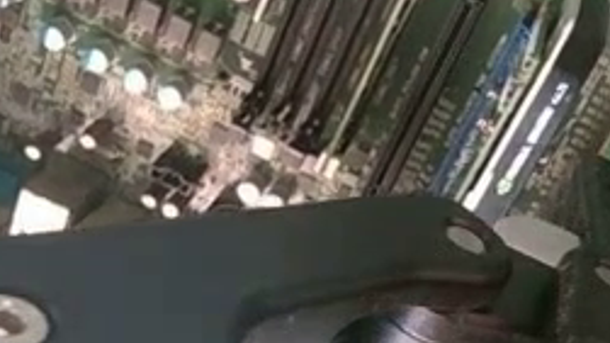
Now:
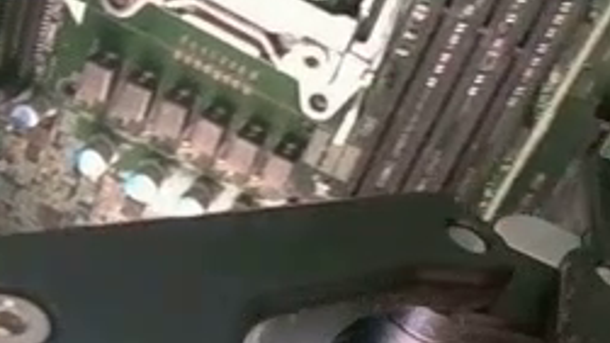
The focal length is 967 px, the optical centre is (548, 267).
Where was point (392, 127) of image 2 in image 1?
[299, 7]
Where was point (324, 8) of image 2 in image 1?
out of view
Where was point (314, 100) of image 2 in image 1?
out of view
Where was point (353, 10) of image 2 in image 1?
out of view
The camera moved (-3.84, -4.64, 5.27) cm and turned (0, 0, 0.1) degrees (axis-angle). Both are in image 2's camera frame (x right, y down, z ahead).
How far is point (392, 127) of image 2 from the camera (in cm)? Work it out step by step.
Same point in image 1: (299, 7)
Lens distortion: small
Corrected for the turn = (299, 7) rotated by (0, 0, -0.1) degrees = (299, 7)
Parallax in y = 7 - 127 = -120 px
Pixels from centre = 7 - 267 = -260 px
Depth = (focal length * move down - pixels from centre * move ahead) / parallax = (967 * (-4.64) - (-260) * 5.27) / (-120) = (-4486.88 - (-1370.2)) / (-120) = -3116.68 / (-120) = 26.0 cm
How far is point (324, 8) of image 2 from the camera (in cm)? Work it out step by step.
Same point in image 1: out of view, so can't triangulate
Estimated depth ~ 23.5 cm
